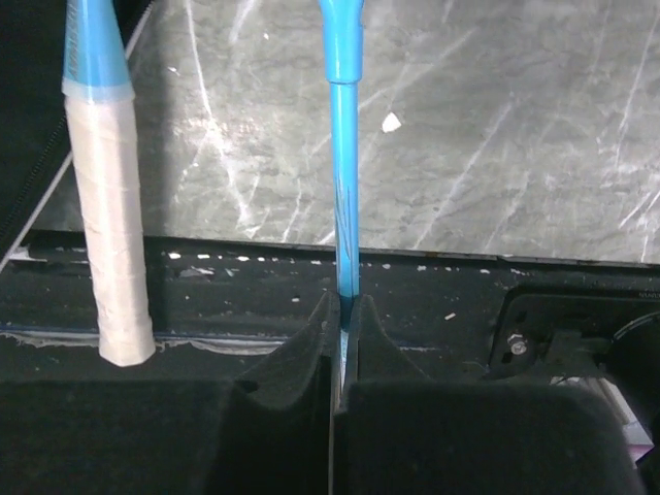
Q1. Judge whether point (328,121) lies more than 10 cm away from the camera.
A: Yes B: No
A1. A: Yes

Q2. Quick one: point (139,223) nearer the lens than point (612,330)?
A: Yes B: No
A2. A: Yes

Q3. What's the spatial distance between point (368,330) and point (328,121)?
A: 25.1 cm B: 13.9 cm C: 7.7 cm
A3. B: 13.9 cm

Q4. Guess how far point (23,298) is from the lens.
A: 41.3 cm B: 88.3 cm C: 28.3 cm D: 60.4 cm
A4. C: 28.3 cm

